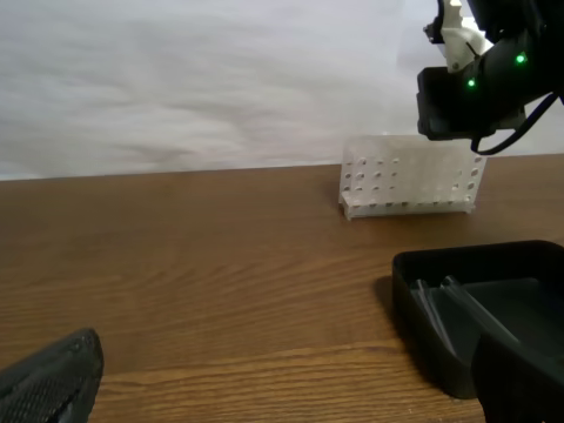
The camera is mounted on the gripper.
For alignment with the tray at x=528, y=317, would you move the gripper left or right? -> right
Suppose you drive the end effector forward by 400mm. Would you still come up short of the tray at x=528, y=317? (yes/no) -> no
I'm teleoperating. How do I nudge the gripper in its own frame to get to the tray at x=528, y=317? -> right: 217mm, down: 165mm and forward: 202mm
